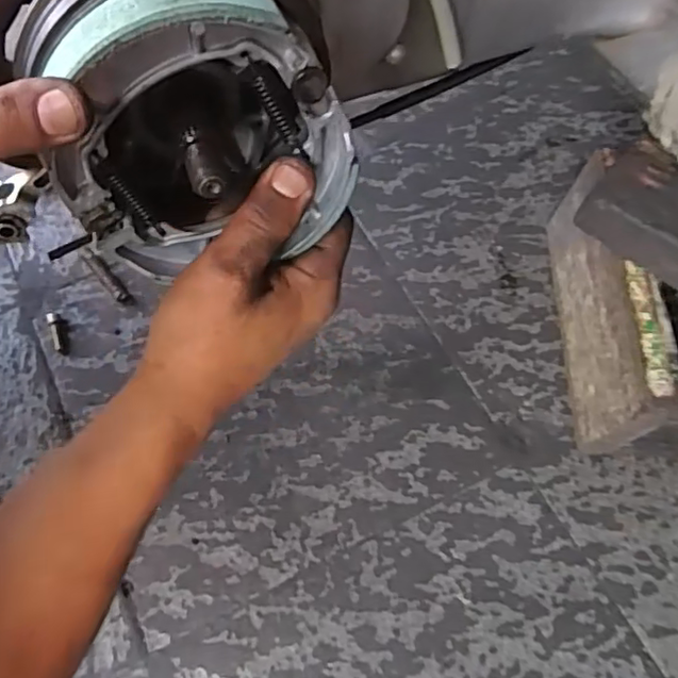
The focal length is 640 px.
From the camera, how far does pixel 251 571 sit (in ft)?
1.528

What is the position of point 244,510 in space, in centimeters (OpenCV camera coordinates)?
(-7.2, 12.5, 48.1)

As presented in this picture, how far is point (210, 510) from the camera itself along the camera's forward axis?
478 millimetres

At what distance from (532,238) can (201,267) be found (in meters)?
0.398

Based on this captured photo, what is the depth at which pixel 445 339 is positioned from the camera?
1.783ft

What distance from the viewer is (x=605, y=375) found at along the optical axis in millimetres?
469

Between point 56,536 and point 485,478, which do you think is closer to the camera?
point 56,536

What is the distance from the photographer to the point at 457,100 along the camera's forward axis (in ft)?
2.115

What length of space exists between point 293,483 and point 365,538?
64 mm

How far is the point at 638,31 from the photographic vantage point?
39.2cm

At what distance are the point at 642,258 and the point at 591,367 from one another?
8.8 centimetres

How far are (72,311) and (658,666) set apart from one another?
0.496 meters

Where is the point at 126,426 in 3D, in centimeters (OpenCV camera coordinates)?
(-9.1, 3.7, 26.6)

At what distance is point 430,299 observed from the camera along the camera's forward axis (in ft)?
1.822

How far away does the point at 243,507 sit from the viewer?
48.2cm

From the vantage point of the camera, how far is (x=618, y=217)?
0.422 m

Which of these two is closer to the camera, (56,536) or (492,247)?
(56,536)

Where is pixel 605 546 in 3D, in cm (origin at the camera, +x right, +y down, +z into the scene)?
(18.2, 14.2, 49.2)

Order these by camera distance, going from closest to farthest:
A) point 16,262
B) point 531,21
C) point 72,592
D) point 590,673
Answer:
point 72,592 → point 531,21 → point 590,673 → point 16,262

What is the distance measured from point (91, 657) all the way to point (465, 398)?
328 millimetres

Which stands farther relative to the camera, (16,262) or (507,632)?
(16,262)

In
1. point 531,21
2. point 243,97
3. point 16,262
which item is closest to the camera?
point 243,97

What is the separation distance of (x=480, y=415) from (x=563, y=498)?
0.260 ft
